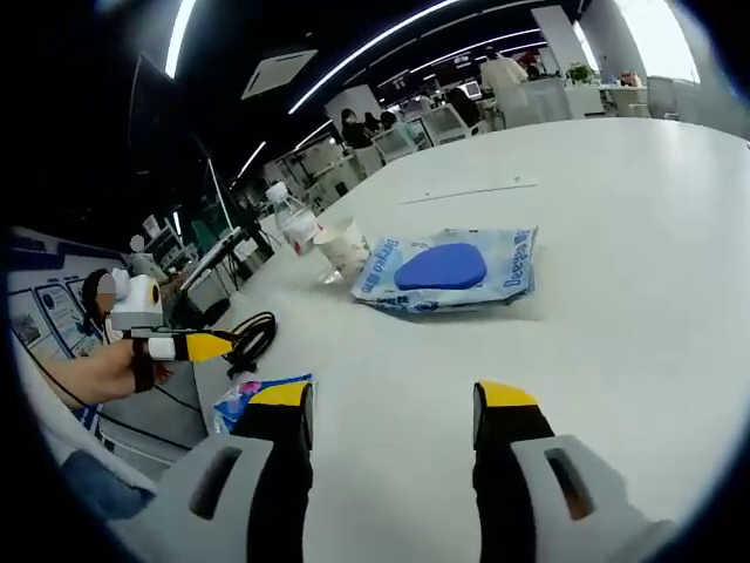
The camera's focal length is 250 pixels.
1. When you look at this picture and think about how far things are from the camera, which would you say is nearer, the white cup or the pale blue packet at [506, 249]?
The pale blue packet.
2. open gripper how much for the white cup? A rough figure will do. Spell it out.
Five centimetres.
